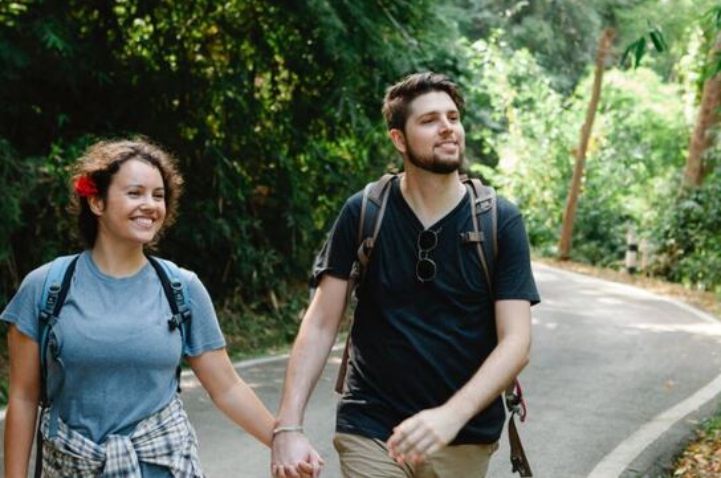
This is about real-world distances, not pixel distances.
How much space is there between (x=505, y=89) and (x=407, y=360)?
3133 cm

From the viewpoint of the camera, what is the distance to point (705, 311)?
18.0m

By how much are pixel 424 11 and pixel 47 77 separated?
4763mm

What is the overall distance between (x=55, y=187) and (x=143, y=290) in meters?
7.94

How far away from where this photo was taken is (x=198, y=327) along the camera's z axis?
3430 mm

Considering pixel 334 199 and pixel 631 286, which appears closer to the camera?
pixel 334 199

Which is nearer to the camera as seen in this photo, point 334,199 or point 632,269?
point 334,199

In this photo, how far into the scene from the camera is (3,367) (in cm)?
1051

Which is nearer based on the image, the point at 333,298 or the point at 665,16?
the point at 333,298

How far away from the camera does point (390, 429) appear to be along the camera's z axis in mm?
3579

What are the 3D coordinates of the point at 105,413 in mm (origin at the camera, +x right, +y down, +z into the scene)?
(-714, 490, 3184)

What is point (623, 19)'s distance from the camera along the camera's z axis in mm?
25654

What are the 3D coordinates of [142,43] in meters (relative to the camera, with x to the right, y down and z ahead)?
(-2.39, -2.16, 12.45)

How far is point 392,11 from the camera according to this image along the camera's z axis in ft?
43.8

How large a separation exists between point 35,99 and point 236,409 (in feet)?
29.4

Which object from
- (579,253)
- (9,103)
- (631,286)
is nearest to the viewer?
(9,103)

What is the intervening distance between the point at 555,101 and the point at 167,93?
22754 mm

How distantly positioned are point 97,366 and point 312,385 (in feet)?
2.59

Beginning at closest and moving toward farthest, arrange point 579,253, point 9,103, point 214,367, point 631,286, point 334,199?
point 214,367
point 9,103
point 334,199
point 631,286
point 579,253

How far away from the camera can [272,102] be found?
13362mm

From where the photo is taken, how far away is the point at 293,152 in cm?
1362

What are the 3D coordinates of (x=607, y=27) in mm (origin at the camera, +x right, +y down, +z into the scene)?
(6353, -5450, 28895)

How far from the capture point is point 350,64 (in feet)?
40.5
